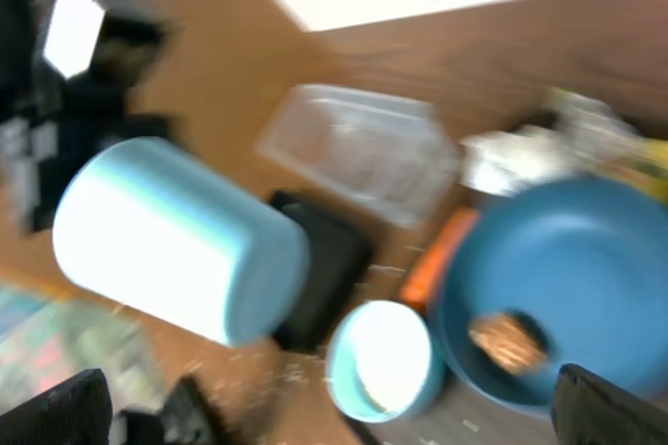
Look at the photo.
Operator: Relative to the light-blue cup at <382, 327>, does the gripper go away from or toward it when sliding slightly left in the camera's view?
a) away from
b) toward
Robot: a)
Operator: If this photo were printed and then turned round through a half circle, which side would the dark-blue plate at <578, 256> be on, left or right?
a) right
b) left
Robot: b)
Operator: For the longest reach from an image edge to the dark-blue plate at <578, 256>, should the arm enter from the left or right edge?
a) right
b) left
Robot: b)
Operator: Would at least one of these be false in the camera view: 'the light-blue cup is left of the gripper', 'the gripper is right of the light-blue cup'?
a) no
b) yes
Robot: b)
